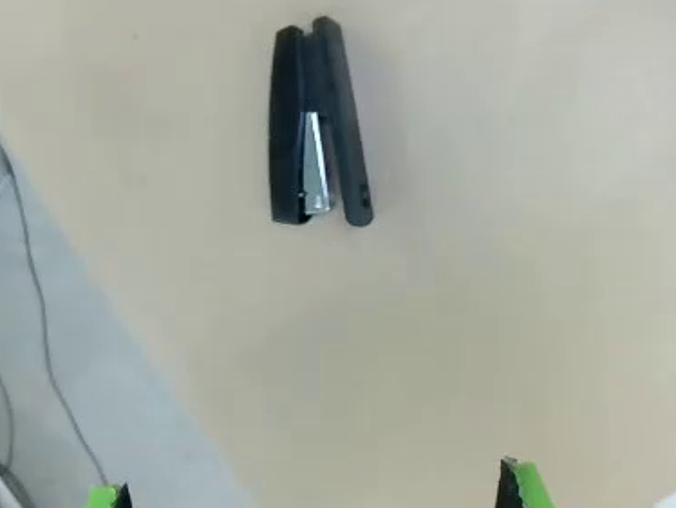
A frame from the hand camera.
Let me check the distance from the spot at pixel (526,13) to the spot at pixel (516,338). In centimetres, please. 19.3cm.
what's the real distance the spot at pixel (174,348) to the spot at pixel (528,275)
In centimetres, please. 23.8cm.
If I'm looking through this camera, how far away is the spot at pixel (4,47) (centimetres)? 42.2cm.
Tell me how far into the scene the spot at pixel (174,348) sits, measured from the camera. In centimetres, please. 43.7cm.
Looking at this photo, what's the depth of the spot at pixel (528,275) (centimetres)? 38.3cm.
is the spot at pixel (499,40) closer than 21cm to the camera No.
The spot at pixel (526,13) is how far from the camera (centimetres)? 35.5cm.
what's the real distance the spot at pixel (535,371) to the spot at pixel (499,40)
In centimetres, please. 19.9cm.
